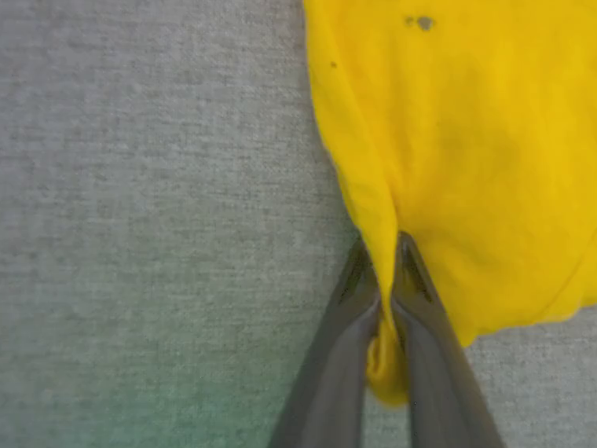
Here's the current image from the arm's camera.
Input: In this image, is the point at 393,308 over 12 cm away from the camera? (yes/no)
Output: no
Input: the depth at the point at 2,351? Give it in centimetres. Digits only.
Output: 9.3
Input: For this image, is the point at 173,167 less than 5 cm away from the camera? (yes/no)
Output: no
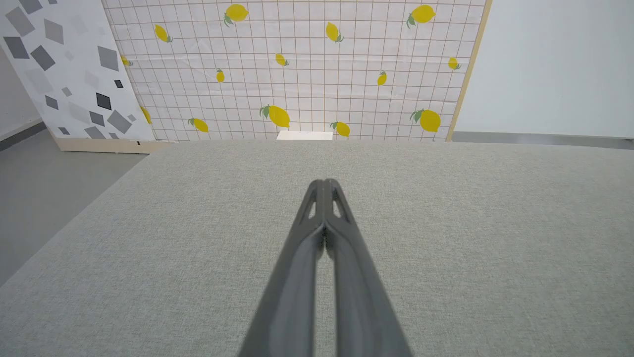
Input: In this image, is the point at 152,68 over 200 cm away from the camera? (yes/no)
Output: no
Input: the depth at the point at 526,118? Give it in centimetres. Digits only.
Output: 105.4
Input: For this image, is the point at 138,324 less than 11 cm away from the camera? (yes/no)
Output: no
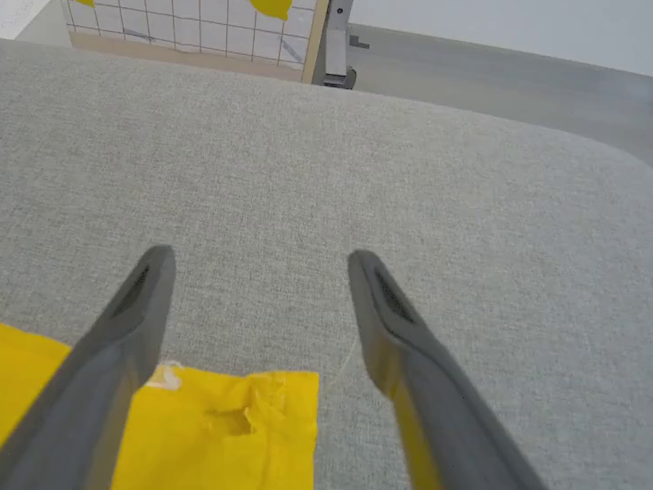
Input: In this image, is the point at 650,205 over 10 cm away from the camera? (yes/no)
Output: yes
Input: the depth at the point at 540,129? Give it in centimetres. Digits only.
Output: 35.4
Input: For this image, is the point at 113,232 less than 8 cm away from the camera? (yes/no)
Output: no
